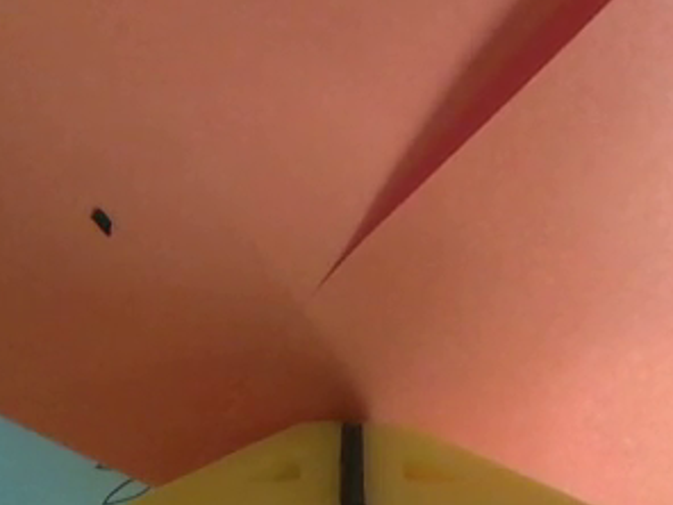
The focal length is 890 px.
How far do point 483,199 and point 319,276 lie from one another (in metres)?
0.018

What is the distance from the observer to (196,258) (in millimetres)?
82

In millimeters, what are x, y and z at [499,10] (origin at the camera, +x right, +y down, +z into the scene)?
(15, -23, 81)

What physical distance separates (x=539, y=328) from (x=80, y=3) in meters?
0.058

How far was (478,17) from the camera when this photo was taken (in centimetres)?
8.1

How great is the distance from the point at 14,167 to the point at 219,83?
0.061 feet

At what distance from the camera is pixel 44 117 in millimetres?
73

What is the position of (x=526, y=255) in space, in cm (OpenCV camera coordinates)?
(2.0, 0.0, 9.3)

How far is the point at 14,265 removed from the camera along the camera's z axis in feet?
0.255

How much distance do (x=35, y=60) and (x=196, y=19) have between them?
0.014 m

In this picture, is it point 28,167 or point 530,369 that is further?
point 530,369

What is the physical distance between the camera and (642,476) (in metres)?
0.111

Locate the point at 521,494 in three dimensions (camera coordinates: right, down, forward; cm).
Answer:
(1.5, 2.0, 7.7)

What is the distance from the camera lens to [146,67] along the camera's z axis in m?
0.074

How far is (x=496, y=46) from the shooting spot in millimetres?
83

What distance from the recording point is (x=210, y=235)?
0.267 feet

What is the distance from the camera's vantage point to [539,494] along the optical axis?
7.7 centimetres

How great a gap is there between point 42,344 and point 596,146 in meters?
0.057
